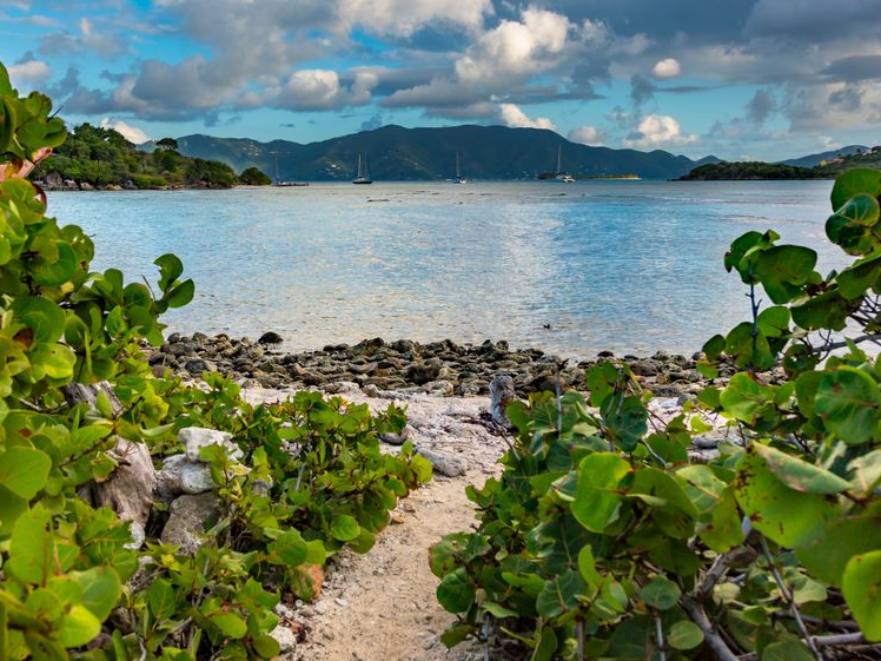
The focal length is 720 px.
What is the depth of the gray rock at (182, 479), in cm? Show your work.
Edges: (156, 477), (213, 477)
Actual span ~ 31.7 cm
Span in pixels = 213 - 156 = 57 px
Depth = focal length * actual span / span in pixels = 720 * 31.7 / 57 = 400.4 cm
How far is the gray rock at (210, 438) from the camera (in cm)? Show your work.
Edges: (178, 433), (243, 455)
Actual span ~ 40.6 cm
Span in pixels = sqrt((243 - 178)**2 + (455 - 433)**2) = 69 px
Depth = focal length * actual span / span in pixels = 720 * 40.6 / 69 = 423.7 cm
